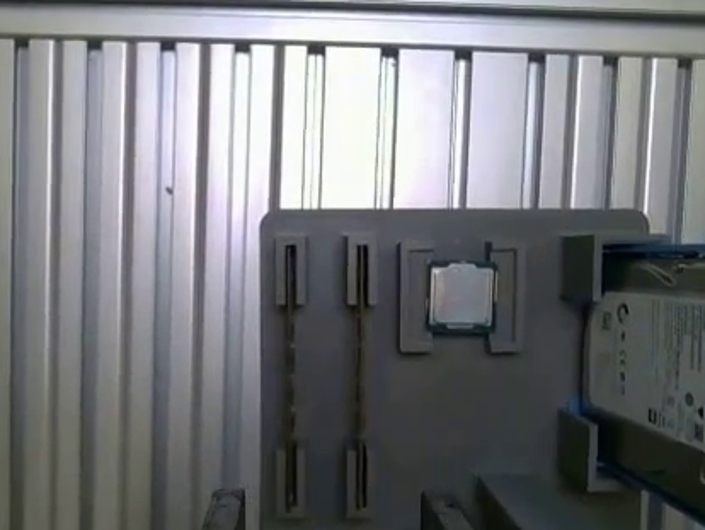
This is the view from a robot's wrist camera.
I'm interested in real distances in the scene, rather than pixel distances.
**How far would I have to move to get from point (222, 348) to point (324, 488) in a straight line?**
9.3 cm

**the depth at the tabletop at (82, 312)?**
35.2 cm

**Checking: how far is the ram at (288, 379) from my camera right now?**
35.4 cm

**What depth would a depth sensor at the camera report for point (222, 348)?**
36.0 cm

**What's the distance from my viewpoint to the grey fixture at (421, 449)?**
36.3 cm

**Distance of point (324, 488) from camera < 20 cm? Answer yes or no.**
no

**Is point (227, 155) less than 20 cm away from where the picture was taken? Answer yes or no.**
no

